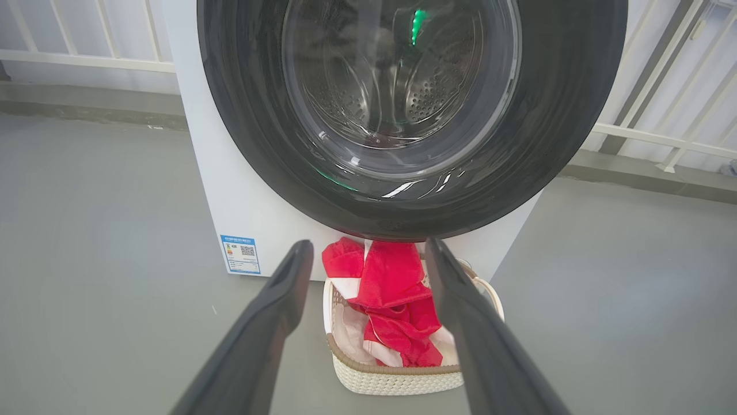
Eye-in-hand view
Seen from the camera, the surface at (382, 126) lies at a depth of 47.0 cm.
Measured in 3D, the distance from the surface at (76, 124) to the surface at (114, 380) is 134.3 cm.
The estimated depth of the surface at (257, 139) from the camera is 41.1 cm.
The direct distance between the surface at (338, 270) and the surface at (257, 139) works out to 24.9 cm.
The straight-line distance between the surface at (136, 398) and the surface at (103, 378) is 8.0 cm.
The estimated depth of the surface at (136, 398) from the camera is 44.7 cm.
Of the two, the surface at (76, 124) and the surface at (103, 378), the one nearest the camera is the surface at (103, 378).
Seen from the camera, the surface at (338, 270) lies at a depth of 49.4 cm.
